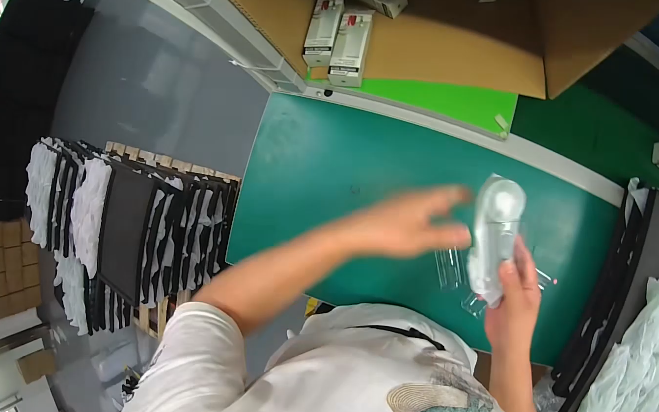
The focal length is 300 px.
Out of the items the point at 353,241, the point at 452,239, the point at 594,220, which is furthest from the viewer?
the point at 594,220

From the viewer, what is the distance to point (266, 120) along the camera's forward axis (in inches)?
21.89

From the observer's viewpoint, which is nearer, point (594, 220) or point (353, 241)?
point (353, 241)

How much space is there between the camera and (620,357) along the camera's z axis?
252 mm

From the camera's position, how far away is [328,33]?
1.441ft

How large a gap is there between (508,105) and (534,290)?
312 millimetres

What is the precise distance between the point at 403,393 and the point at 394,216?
0.530 ft

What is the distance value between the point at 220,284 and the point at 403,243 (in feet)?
0.621

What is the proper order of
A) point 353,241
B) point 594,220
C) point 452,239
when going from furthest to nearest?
point 594,220, point 353,241, point 452,239

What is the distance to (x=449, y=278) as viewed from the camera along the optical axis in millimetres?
459

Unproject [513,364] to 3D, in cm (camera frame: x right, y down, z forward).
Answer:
(19.9, 17.5, 25.4)

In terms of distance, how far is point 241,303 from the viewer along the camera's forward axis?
0.281 m

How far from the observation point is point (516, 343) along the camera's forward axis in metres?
0.255

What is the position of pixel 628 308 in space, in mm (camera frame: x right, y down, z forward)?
(455, 151, 272)

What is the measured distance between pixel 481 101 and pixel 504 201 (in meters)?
0.252

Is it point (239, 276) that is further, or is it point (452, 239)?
point (239, 276)

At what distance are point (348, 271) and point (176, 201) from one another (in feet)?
2.311

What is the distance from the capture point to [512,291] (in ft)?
0.863

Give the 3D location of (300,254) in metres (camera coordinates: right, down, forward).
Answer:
(-0.028, 0.046, 0.290)

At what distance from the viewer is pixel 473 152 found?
18.01 inches

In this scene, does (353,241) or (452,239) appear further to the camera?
(353,241)

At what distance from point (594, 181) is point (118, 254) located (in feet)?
4.273

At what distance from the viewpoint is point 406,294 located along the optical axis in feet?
1.619
